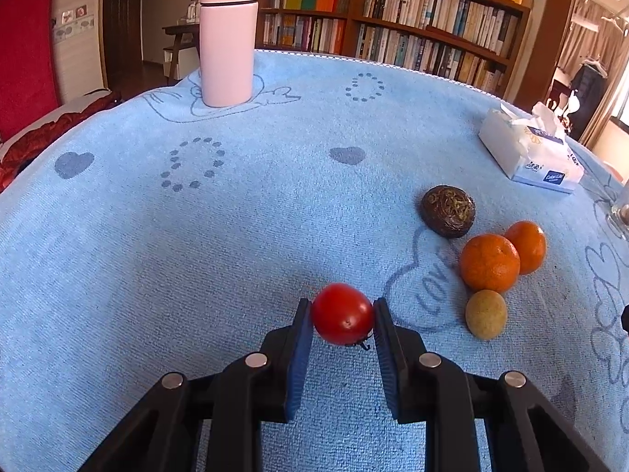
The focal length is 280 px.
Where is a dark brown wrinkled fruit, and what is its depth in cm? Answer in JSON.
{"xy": [446, 207], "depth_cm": 18.0}
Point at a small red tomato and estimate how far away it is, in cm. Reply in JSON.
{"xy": [341, 311], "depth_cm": 10.5}
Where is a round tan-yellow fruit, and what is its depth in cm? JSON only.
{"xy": [487, 311], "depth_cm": 13.3}
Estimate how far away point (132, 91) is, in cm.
213.2
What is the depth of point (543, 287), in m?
0.171
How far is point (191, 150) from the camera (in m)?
0.196
